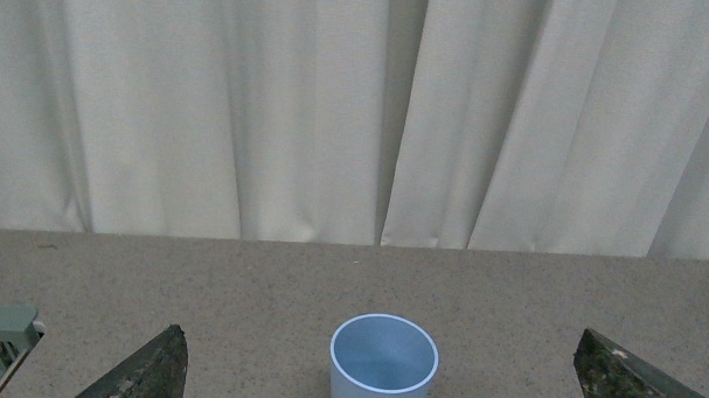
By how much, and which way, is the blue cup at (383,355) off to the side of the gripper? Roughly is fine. 0.03 m right to line up with the blue cup at (383,355).
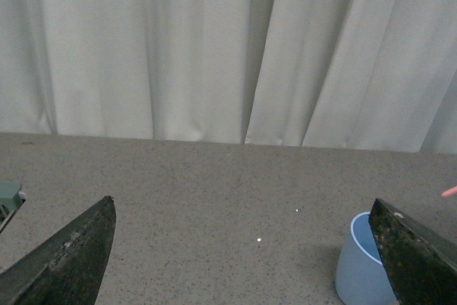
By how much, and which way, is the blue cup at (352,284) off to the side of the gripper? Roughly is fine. 0.15 m right to line up with the blue cup at (352,284).
